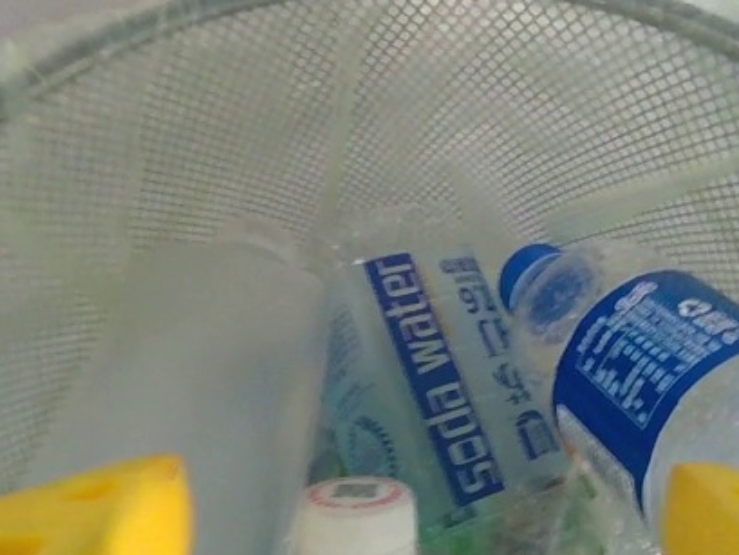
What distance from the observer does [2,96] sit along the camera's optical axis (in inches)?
6.62

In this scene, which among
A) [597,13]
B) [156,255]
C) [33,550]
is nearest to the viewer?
[33,550]

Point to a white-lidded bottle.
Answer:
[355, 528]

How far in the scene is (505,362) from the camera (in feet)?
0.691

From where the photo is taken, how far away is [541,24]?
0.177 m

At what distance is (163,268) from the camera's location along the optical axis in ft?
0.726

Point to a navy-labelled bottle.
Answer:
[665, 360]

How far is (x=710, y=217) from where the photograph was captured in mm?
179

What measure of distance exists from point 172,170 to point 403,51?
75mm

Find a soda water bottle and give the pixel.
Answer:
(441,389)

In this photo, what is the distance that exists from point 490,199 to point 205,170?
91 millimetres

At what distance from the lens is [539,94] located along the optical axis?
194 mm

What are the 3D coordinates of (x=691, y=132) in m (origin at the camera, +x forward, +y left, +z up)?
(0.169, -0.080, 0.036)

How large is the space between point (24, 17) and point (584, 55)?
0.357 metres

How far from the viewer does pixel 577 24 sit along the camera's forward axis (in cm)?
17.2

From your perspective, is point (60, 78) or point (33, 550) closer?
point (33, 550)

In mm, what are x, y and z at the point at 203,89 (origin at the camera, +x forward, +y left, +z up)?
(196, 46, 52)

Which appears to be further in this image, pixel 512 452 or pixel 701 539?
pixel 512 452

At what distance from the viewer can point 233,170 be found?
0.221 m

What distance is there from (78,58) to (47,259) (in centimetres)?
5.4
